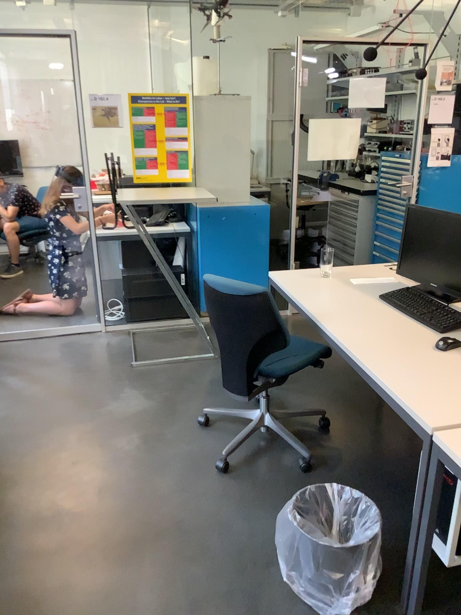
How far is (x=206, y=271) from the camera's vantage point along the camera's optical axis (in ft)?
13.3

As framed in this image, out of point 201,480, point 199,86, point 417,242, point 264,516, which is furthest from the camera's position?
point 199,86

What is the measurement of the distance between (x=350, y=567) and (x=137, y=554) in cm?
80

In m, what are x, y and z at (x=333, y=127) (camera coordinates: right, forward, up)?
(0.81, 3.96, 1.34)

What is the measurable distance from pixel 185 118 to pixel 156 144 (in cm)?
30

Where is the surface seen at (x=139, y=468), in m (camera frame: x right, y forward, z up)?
(-0.42, 2.41, -0.79)

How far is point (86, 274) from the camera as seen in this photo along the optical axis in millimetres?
4062

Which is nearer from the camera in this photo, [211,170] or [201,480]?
[201,480]

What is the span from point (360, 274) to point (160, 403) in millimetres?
1351

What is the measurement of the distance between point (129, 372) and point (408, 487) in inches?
72.2

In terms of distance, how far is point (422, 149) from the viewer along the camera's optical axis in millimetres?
4156

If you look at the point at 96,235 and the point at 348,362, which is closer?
the point at 348,362

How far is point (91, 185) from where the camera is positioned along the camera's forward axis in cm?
355

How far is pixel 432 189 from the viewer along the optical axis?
13.5ft

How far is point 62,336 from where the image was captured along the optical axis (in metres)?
3.93

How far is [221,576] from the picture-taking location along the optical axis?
1840 millimetres

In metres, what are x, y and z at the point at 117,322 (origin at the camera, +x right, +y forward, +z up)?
(-0.89, 4.09, -0.17)

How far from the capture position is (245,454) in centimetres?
248

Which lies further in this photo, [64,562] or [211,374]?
[211,374]

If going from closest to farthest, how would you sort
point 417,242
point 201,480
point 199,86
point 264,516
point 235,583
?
point 235,583 < point 264,516 < point 201,480 < point 417,242 < point 199,86

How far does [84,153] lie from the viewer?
3.52 metres

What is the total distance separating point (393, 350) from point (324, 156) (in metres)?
2.47

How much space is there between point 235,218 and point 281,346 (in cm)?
192
